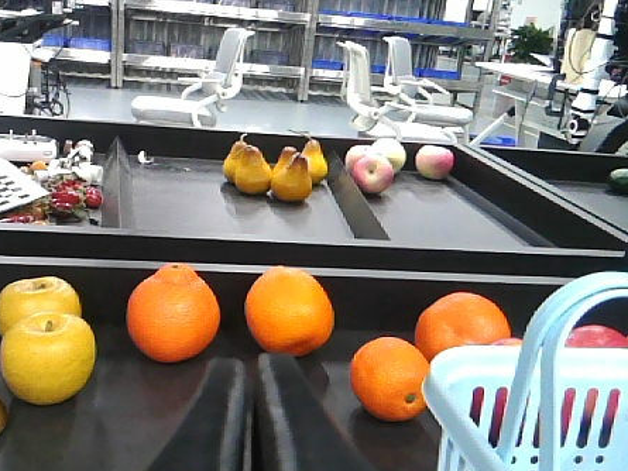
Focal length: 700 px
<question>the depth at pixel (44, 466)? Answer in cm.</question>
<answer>51.7 centimetres.</answer>
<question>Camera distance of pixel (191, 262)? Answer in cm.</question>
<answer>84.9 centimetres.</answer>
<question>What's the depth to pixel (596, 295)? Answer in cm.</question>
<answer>33.7 centimetres.</answer>
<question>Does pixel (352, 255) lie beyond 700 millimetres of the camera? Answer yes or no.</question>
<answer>Yes.</answer>
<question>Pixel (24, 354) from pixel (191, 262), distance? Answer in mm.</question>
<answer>306 millimetres.</answer>
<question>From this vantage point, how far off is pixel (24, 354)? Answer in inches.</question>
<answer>22.2 inches.</answer>
